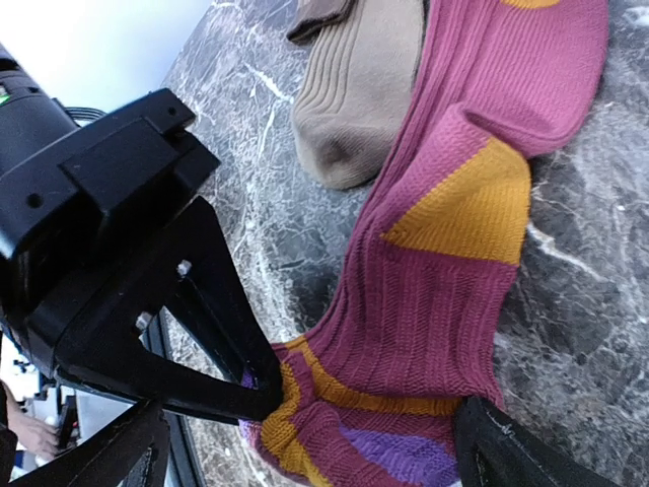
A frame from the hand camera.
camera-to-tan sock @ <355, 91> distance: 15.5 cm
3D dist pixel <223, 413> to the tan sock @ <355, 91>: 14.6 cm
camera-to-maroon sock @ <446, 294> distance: 10.0 cm
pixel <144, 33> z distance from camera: 44.6 cm
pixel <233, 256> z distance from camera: 20.7 cm
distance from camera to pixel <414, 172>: 9.9 cm
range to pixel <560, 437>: 7.3 cm
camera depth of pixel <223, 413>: 9.5 cm
